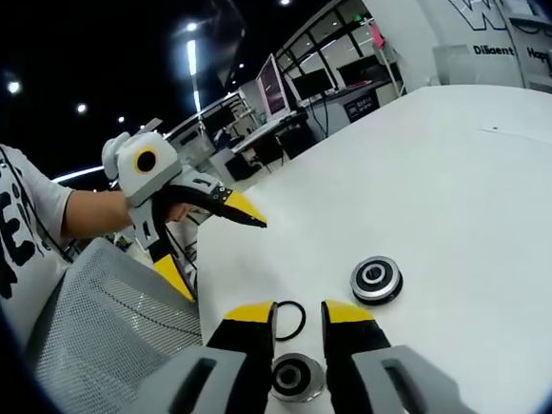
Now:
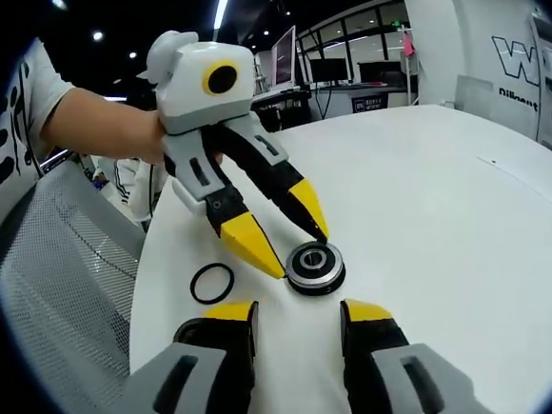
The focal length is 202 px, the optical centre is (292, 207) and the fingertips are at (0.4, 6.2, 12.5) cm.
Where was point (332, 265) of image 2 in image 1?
[391, 275]
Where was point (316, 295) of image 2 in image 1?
[381, 304]
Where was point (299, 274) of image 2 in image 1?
[364, 289]
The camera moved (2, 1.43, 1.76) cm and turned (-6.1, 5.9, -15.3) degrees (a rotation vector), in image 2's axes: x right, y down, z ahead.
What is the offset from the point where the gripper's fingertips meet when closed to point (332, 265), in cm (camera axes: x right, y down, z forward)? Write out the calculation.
Same point in image 1: (391, 275)
Lens distortion: too large to triangulate
Depth ≈ 13.7 cm
Right of the camera ≈ 2.9 cm
Down from the camera ≈ 4.1 cm
From the fingertips = (right, down, depth) − fingertips = (2.9, 4.1, 13.7) − (0.4, 6.2, 12.5) = (2.5, -2.1, 1.2) cm
Would the fingertips close on that exact spot? no
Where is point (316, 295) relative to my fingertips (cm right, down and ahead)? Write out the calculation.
Same point in image 1: (381, 304)
Lens distortion: too large to triangulate
Depth ≈ 13.4 cm
Right of the camera ≈ 1.7 cm
Down from the camera ≈ 6.3 cm
From the fingertips = (right, down, depth) − fingertips = (1.7, 6.3, 13.4) − (0.4, 6.2, 12.5) = (1.3, 0.1, 0.9) cm
Would the fingertips close on that exact spot? maybe
